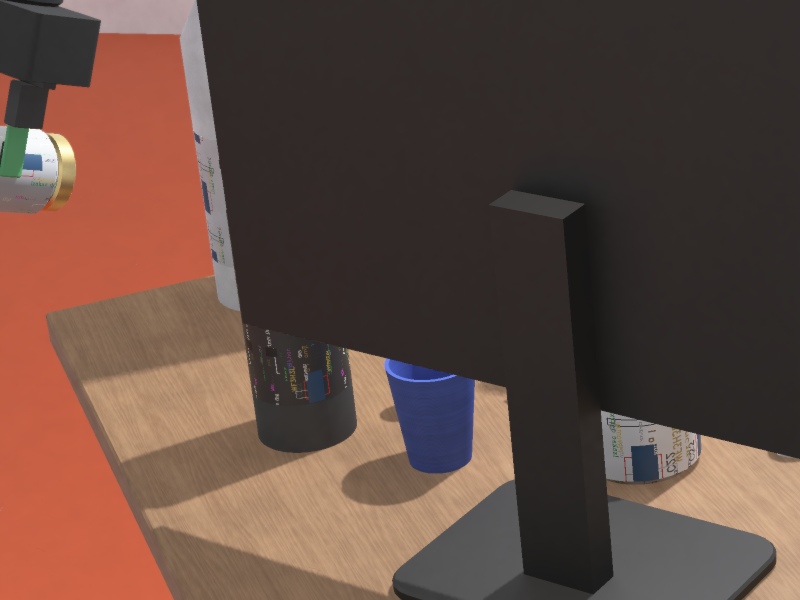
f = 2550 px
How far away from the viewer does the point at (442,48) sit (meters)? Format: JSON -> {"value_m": 1.59}
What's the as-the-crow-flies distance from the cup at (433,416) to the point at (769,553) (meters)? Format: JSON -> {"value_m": 0.27}
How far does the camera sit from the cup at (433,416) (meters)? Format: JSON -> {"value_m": 1.83}
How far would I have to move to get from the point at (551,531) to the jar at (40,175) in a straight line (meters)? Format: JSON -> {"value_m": 0.46}
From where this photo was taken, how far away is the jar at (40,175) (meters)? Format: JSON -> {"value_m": 1.83}
